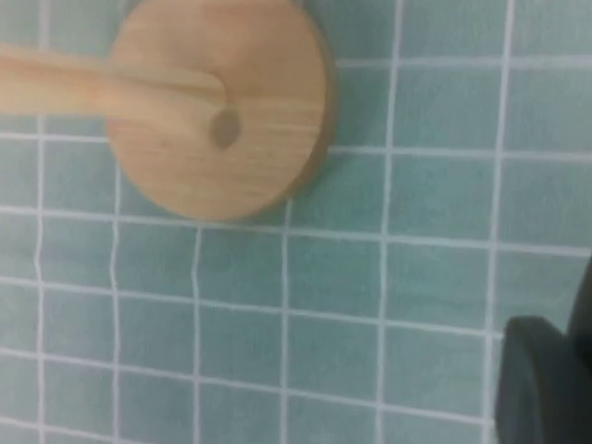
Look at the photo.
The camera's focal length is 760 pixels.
**dist the surface at <181, 146> to the surface at <68, 401>, in cm? Roughly is fine. Spell it out.**
seventeen centimetres

**Could you work out the distance between the surface at <396, 141> and the surface at <153, 15>, in cm? Roughly is fine. Spell it out.**
thirteen centimetres

**What is the distance between the camera and the surface at <181, 146>, in cm? Roughly is fine. Spell it out.**
thirty-six centimetres

**Between the surface at <153, 15> and the surface at <68, 401>, which is nearer the lens?**
the surface at <153, 15>

**From the camera, how far is the surface at <425, 171>, in cm? Roughly is fine. Spell it out.**
thirty-five centimetres

**So how far away from us is the surface at <194, 134> in this picture, in cm? Roughly is fine. Spell it out.**
thirty-six centimetres

